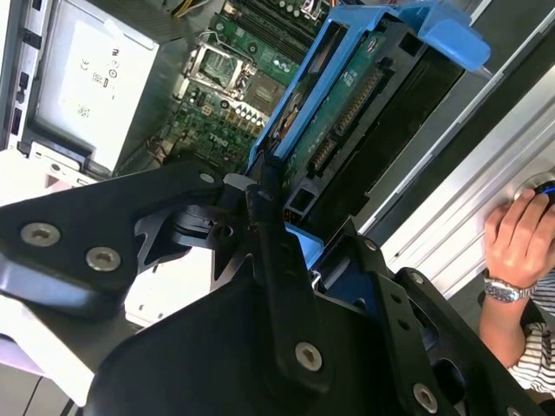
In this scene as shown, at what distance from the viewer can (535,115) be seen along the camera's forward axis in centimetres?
43.1

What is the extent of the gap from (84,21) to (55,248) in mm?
265

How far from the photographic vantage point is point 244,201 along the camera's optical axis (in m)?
0.120

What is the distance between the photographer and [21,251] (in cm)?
6.4

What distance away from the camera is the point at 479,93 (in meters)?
0.263

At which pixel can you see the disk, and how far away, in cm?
(347, 113), 12.2 cm

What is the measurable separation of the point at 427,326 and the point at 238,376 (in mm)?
70

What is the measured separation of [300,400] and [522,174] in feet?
1.768

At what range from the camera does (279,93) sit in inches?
16.43

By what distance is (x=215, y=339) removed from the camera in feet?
0.226

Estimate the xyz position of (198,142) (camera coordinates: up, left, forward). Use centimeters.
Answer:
(8.4, 10.4, 45.7)

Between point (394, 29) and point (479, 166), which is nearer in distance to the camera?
point (394, 29)

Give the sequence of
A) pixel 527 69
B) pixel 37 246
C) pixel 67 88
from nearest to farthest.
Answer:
1. pixel 37 246
2. pixel 527 69
3. pixel 67 88

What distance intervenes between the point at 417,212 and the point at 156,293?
1.566ft

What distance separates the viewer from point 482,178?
0.480 meters

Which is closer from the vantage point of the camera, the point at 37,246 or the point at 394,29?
the point at 37,246

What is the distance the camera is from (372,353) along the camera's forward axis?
0.273 feet

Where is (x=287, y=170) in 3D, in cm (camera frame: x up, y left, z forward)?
(1.5, -0.5, 14.7)
